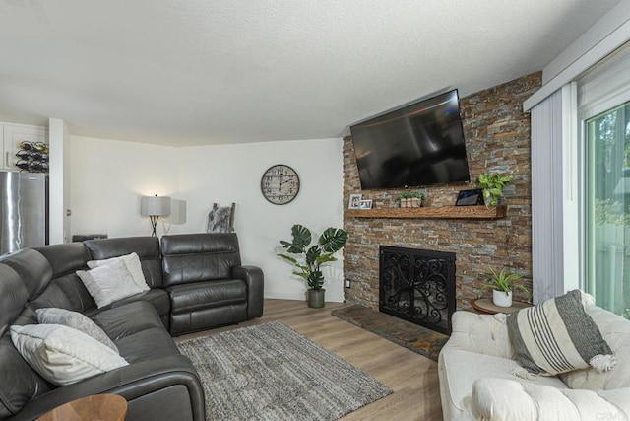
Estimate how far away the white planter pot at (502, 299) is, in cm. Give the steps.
Endpoints: (492, 298), (512, 298)
Physical size ≈ 14.9 cm
Apparent size = 512 − 492 = 20 px
Focal length ≈ 300 px
Depth = focal length × physical size ÷ apparent size = 300 × 14.9 ÷ 20 = 223.5 cm
